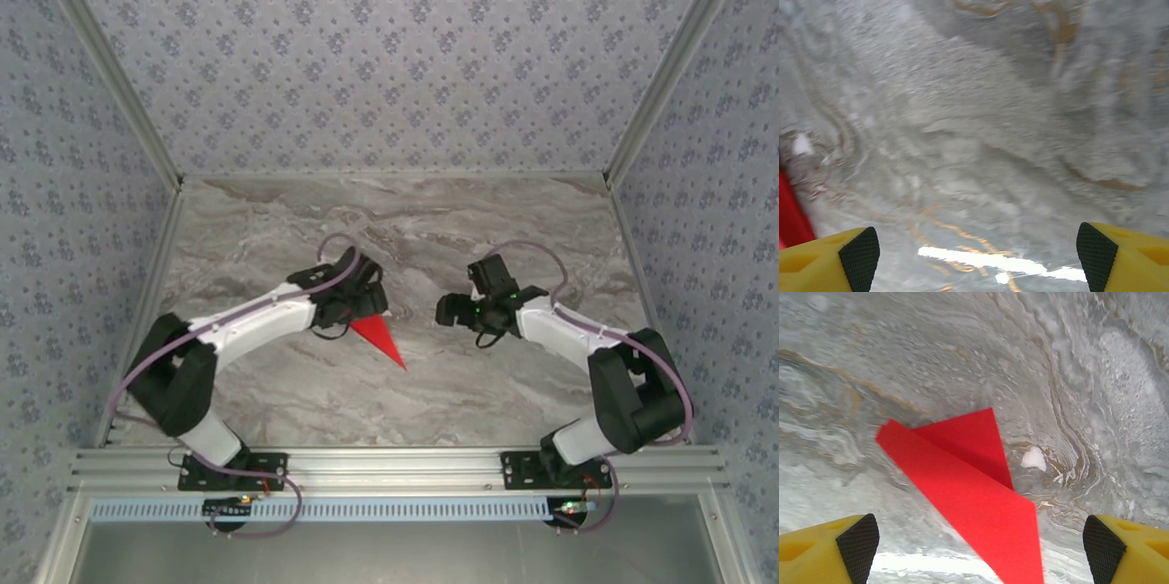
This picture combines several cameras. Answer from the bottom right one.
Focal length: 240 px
Compute the distance along the gripper's forward axis from the finger tips to the marble at (x=1034, y=458).
(1) 6.6 inches (2) 3.6 inches
Answer:
(2)
Is the gripper lined up with the marble at (x=1034, y=458) to within 0.98 inches?
(1) Yes (2) No
Answer:
(2)
What's the approach-axis offset to the paper plane at (x=974, y=499) from the fingertips?
(1) 5.3 inches (2) 24.3 inches (3) 11.4 inches (4) 2.5 inches
Answer:
(4)
